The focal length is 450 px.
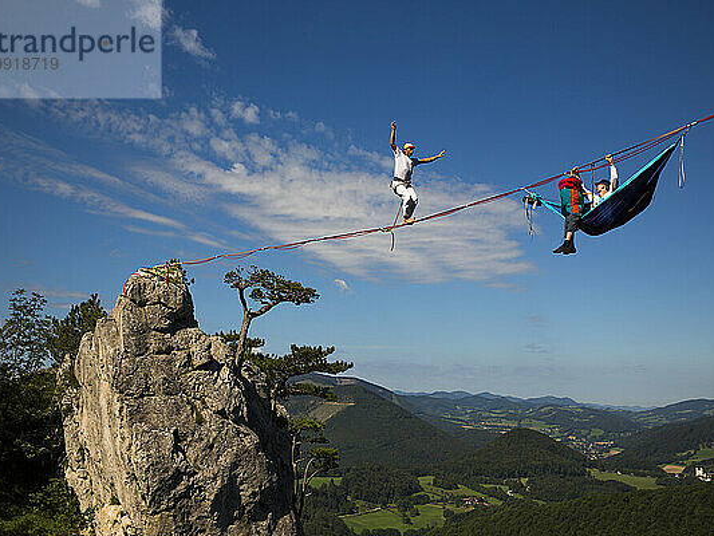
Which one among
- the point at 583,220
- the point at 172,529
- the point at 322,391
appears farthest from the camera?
the point at 322,391

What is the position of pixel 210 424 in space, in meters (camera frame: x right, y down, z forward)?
(-5.70, 6.10, 17.53)

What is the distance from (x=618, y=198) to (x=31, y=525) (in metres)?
24.0

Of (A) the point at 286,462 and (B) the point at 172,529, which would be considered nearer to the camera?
(B) the point at 172,529

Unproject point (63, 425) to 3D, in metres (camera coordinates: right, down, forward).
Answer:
(-14.65, 7.87, 22.50)

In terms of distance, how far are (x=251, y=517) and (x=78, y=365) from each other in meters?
11.2

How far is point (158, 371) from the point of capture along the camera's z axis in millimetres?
17521

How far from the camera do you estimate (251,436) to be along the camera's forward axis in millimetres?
18234

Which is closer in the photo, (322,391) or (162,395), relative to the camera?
(162,395)

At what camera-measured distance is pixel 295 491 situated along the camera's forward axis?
2288cm

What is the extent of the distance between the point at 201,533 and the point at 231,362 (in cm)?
649

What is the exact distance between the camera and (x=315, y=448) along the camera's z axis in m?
23.2

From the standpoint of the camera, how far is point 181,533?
15769 millimetres

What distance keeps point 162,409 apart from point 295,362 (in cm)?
724

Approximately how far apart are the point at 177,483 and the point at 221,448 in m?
1.88

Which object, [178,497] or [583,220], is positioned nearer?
[583,220]

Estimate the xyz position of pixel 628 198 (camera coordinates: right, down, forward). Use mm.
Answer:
(4605, -1166, 7521)

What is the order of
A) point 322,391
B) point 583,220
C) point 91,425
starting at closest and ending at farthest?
point 583,220, point 91,425, point 322,391

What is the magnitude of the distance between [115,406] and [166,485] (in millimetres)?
3424

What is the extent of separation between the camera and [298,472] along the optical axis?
79.6 feet

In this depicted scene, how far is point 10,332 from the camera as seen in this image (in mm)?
26329

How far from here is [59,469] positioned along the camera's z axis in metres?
22.3

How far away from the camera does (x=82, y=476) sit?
65.7ft
